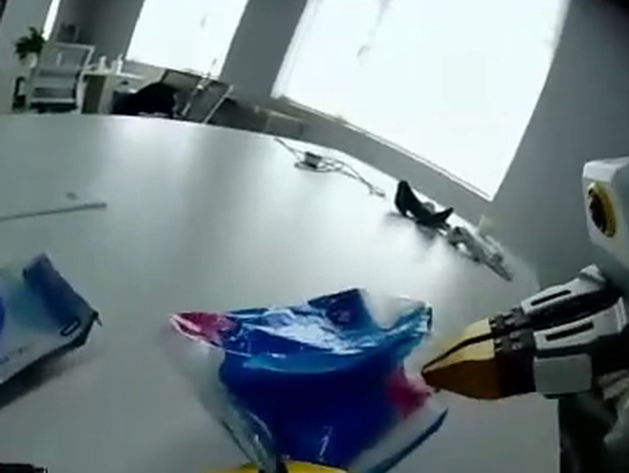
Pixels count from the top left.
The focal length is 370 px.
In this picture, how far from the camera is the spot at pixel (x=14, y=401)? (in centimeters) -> 13.5
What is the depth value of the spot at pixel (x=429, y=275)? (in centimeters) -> 61.7
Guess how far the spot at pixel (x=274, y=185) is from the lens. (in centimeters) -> 72.7
